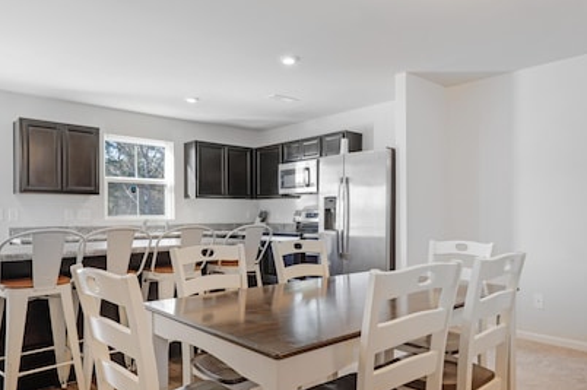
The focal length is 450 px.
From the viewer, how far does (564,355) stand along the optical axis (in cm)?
348

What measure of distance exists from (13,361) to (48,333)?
566 mm

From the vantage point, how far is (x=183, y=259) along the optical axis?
83.6 inches

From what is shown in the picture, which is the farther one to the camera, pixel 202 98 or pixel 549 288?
pixel 202 98

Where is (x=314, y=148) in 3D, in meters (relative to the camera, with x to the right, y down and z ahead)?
(0.27, -0.58, 5.60)

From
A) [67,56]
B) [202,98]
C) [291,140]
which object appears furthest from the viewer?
[291,140]

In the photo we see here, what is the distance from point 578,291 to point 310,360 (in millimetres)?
3289

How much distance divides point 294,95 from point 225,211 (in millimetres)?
2302

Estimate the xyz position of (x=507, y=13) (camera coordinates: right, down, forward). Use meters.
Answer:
(1.40, -1.18, 2.90)

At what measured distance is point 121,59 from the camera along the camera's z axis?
376 cm

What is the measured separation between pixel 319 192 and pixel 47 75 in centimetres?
289

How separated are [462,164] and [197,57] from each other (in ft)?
8.90

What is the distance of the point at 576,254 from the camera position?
365 cm

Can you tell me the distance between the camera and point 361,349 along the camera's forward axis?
134 cm

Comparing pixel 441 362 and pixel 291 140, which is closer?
pixel 441 362

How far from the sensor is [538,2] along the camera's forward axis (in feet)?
8.97

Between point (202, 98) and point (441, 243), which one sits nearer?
point (441, 243)

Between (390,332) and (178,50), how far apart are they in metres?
2.96

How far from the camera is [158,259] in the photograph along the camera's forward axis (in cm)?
353

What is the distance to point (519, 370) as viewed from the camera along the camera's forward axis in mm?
3187

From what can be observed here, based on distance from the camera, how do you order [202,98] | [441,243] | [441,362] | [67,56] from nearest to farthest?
[441,362] < [441,243] < [67,56] < [202,98]

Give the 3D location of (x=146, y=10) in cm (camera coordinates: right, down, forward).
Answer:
(-93, -117, 289)

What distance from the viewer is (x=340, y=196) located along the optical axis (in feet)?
15.4
